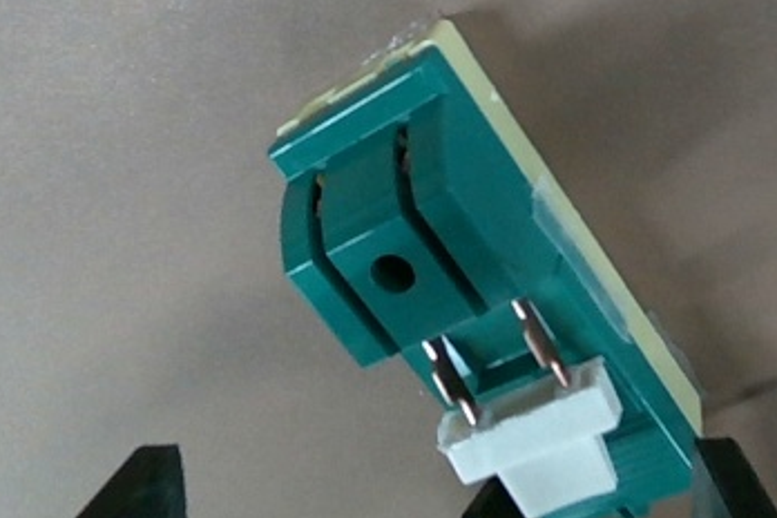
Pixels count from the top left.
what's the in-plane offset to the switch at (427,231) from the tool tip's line 0.2 cm to the left and 4.4 cm up.
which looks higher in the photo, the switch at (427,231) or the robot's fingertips The switch at (427,231).
